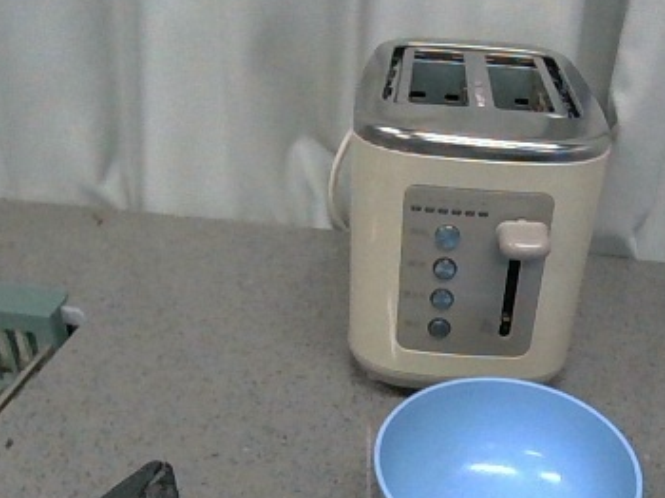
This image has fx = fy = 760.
* **the blue bowl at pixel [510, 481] horizontal side vs hand:** right
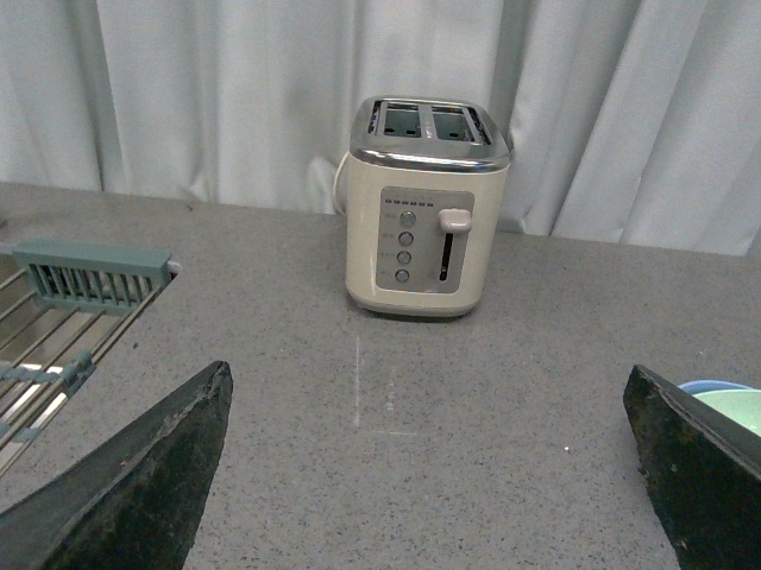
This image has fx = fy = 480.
* **the green bowl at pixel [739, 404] horizontal side vs hand:** right
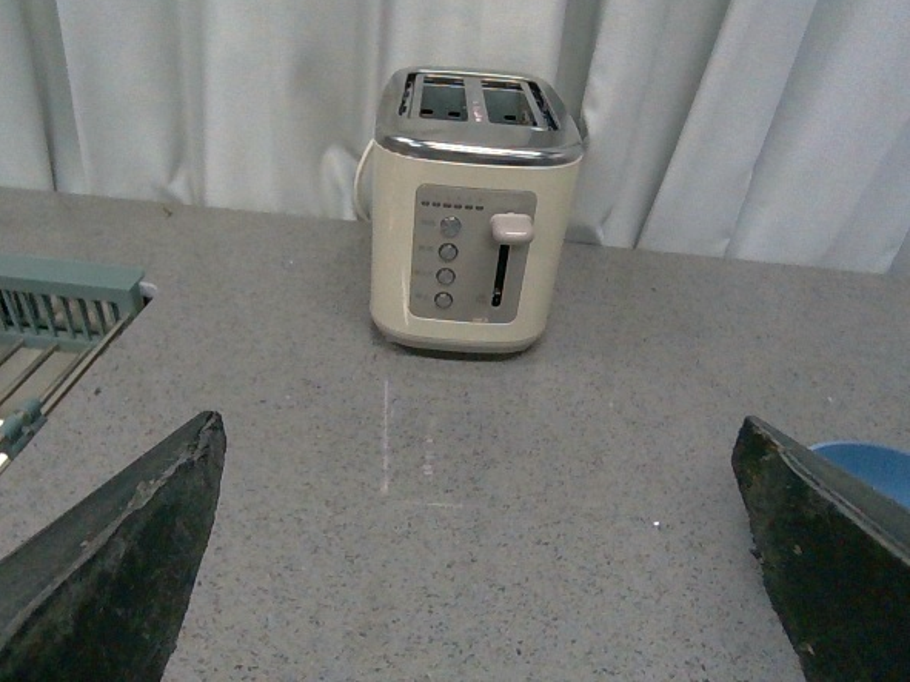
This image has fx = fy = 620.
* **the blue bowl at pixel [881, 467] horizontal side vs hand:** right
